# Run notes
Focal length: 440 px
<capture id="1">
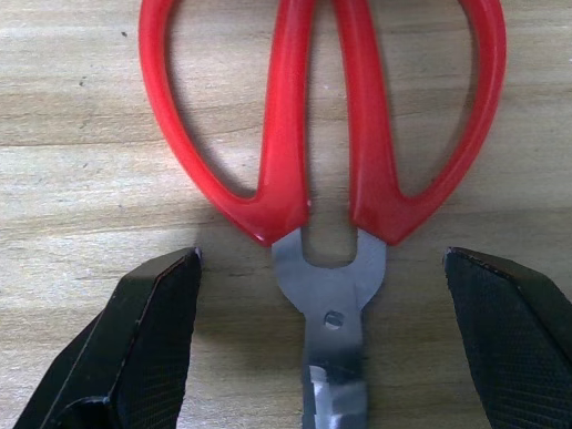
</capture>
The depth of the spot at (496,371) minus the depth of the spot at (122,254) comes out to -1.0 in.
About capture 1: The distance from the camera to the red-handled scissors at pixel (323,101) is 4.3 in.
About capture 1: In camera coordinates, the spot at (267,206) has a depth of 4.0 in.
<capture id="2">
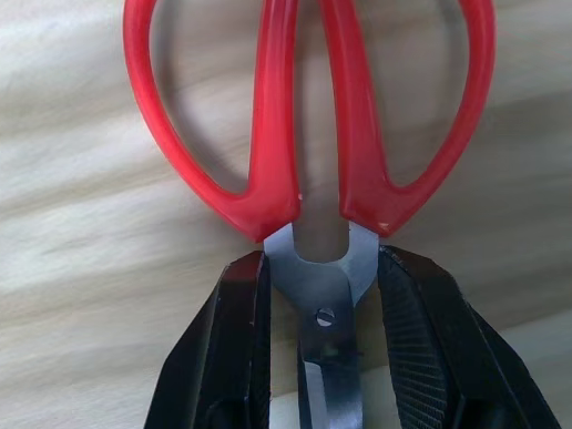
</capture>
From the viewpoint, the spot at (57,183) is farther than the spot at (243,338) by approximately 1.4 in.
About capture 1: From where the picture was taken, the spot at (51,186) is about 4.2 in away.
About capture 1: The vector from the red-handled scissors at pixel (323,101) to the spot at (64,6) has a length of 2.8 in.
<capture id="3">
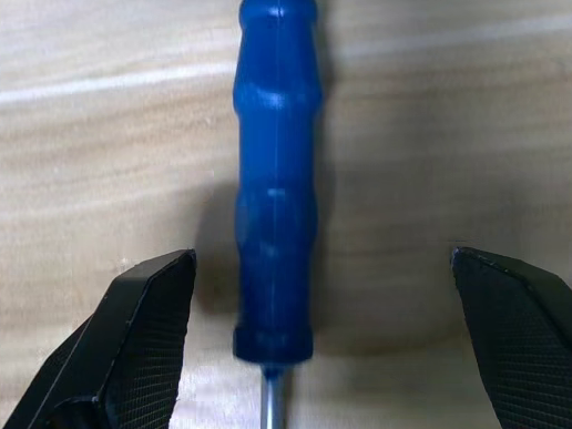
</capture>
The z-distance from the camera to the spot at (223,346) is 4.2 in.
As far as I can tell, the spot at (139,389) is 2.7 in from the camera.
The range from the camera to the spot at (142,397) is 2.7 in.
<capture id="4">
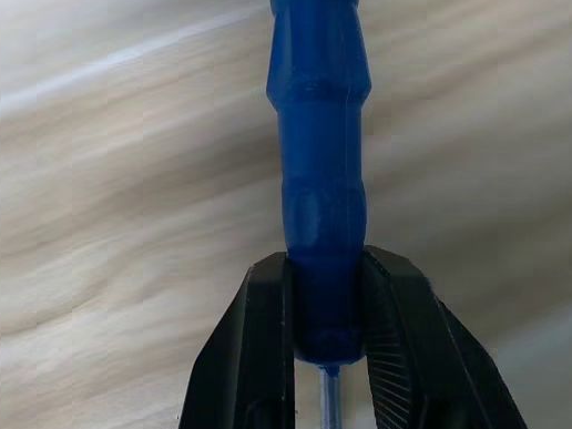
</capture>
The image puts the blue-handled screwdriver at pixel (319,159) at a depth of 3.6 in.
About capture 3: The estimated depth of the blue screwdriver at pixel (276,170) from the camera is 3.8 in.
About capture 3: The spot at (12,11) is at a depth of 5.0 in.
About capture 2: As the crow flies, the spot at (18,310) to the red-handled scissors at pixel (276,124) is 2.9 in.
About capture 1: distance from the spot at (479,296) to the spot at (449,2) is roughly 3.1 in
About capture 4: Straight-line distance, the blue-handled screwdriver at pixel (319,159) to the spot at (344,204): 0.4 in.
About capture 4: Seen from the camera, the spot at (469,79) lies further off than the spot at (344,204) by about 2.5 in.
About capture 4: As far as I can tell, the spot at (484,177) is 5.8 in from the camera.
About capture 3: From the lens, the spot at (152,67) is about 4.7 in away.
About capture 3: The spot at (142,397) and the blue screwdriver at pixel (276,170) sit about 2.1 in from each other.
